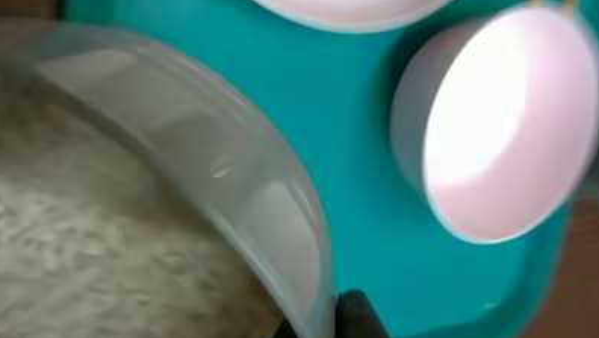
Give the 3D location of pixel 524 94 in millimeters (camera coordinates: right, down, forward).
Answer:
(131, -43, 276)

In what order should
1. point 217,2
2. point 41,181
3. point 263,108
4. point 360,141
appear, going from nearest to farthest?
point 41,181
point 217,2
point 263,108
point 360,141

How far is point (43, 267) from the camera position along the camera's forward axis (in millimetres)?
129

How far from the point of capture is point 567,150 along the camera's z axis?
0.27 meters

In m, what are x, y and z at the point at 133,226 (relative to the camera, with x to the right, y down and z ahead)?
(-0.040, 0.014, 0.124)

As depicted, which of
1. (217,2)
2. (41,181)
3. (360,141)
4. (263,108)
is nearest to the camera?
(41,181)

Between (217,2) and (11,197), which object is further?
(217,2)

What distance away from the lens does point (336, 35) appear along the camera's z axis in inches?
9.07

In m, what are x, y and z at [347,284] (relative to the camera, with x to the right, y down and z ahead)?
(0.027, 0.065, 0.282)

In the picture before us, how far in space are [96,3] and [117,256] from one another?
10.6 cm

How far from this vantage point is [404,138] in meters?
0.24

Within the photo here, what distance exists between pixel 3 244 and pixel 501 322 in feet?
1.04

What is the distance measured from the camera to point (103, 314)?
0.435 feet

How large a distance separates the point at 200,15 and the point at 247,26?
21 mm

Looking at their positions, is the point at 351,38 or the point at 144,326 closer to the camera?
the point at 144,326

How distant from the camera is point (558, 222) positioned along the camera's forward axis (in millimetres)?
325

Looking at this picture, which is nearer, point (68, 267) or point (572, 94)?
point (68, 267)

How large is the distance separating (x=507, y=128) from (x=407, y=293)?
117 mm

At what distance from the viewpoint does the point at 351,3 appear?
0.22 meters

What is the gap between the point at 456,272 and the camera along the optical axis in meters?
0.32

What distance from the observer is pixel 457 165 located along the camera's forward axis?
279 millimetres

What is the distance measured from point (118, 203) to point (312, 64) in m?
0.13
